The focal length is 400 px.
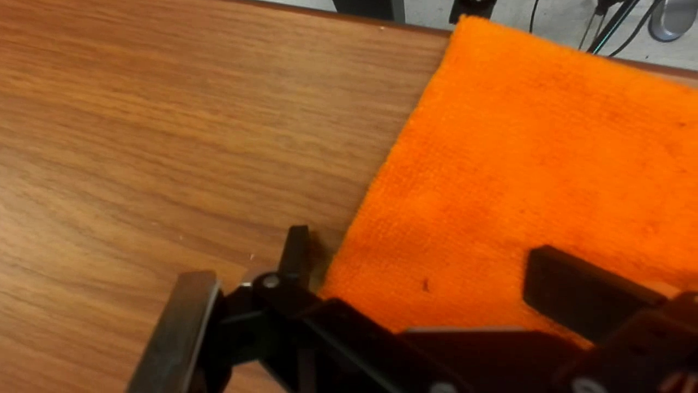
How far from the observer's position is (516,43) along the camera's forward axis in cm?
14.9

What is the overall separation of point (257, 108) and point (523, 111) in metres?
0.105

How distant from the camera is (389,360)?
7.7cm

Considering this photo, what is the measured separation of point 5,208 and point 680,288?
285 millimetres

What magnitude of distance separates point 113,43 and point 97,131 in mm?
41

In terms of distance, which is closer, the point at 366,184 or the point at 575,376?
the point at 575,376

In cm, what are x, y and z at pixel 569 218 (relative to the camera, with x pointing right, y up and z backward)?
(7.9, -0.7, -14.5)

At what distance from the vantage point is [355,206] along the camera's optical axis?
0.159 m

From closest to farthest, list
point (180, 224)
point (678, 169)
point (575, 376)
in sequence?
point (575, 376)
point (678, 169)
point (180, 224)

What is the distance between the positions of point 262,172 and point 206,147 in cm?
2.8

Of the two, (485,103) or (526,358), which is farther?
(485,103)

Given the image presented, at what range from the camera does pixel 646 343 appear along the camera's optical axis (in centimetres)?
8.3

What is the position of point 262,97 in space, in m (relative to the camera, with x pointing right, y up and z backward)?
(-0.038, 0.042, -0.168)

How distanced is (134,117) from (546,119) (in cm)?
17.2

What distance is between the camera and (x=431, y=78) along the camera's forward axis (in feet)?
0.505

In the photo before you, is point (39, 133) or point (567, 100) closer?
point (567, 100)

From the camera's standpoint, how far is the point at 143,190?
0.583 feet

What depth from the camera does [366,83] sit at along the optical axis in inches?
6.30

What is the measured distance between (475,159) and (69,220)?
0.181 m

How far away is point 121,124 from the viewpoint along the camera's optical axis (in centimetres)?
18.1

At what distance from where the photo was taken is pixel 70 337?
18.4 cm

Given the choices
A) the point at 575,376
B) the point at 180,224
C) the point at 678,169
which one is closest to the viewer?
the point at 575,376

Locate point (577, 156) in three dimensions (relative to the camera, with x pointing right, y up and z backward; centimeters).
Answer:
(8.2, 1.5, -14.5)
